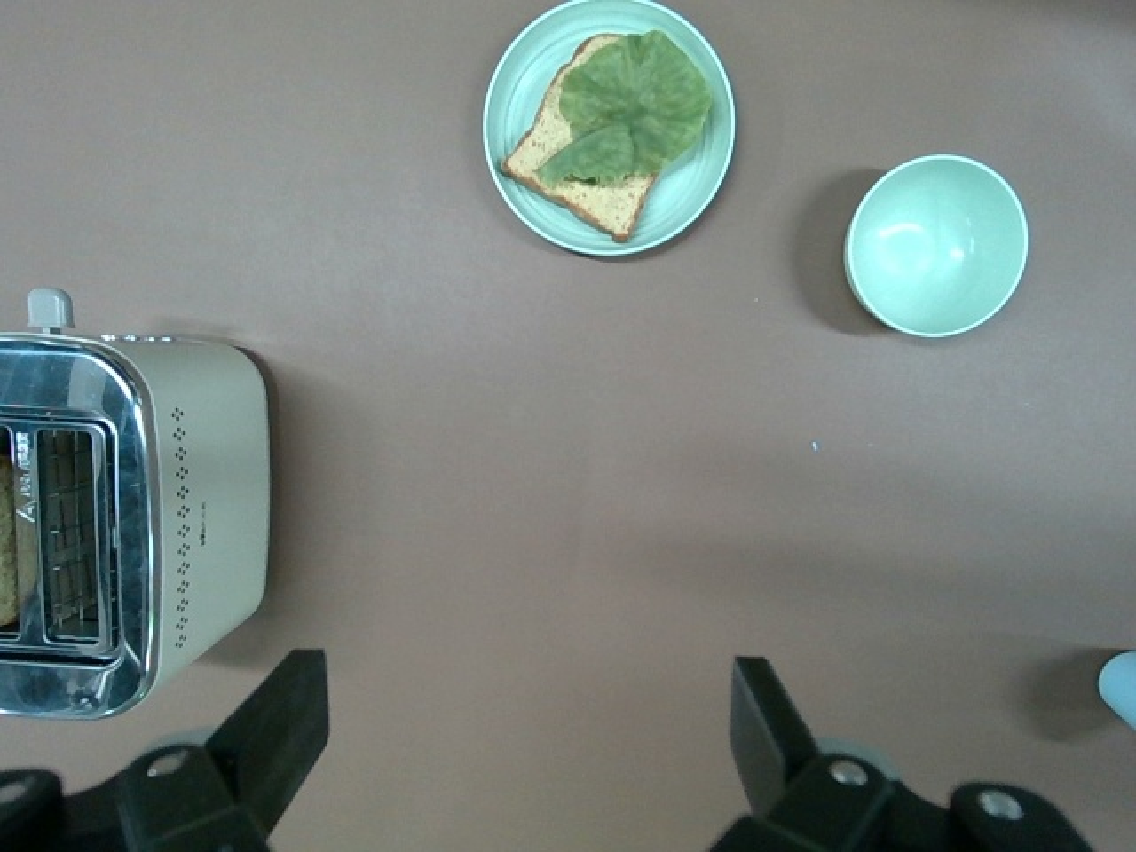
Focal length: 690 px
To place the light-blue cup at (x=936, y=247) at the cream toaster, the robot would have to move it horizontally to the left in the image.
The vertical direction in the picture that takes the light-blue cup to the cream toaster is down.
